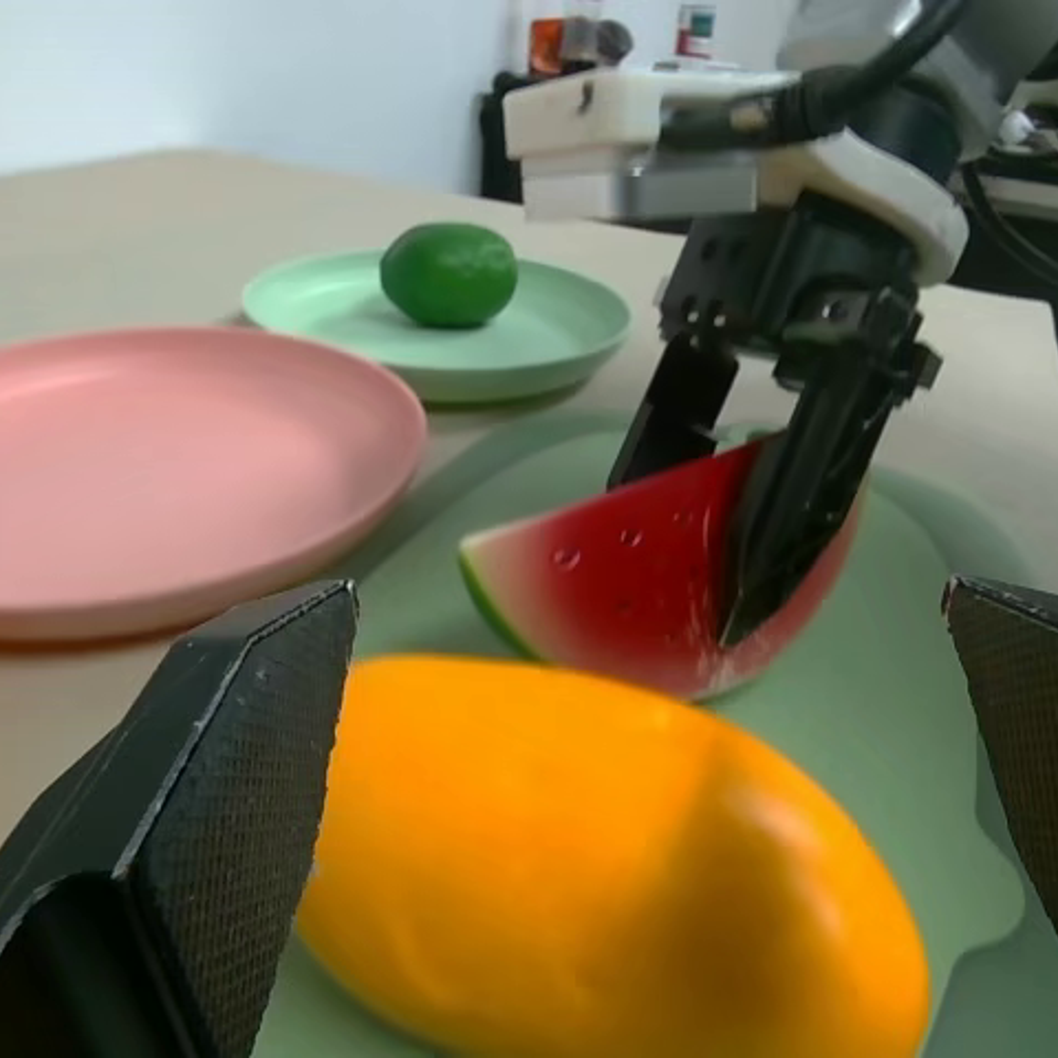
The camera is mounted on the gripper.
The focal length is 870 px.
Operator: If you use the wedge as a reference, is the small green fruit at [448, 274] on the left or the right in the photo?
Robot: left
Operator: Seen in the photo, is the mint plate at [439, 340] positioned left or right of the wedge?
Robot: left
Operator: Versus the mint plate at [439, 340], is the wedge closer or farther in camera depth?
Robot: closer
Operator: Is the small green fruit at [448, 274] less than 6.6 in in width? Answer yes or no.
Robot: yes
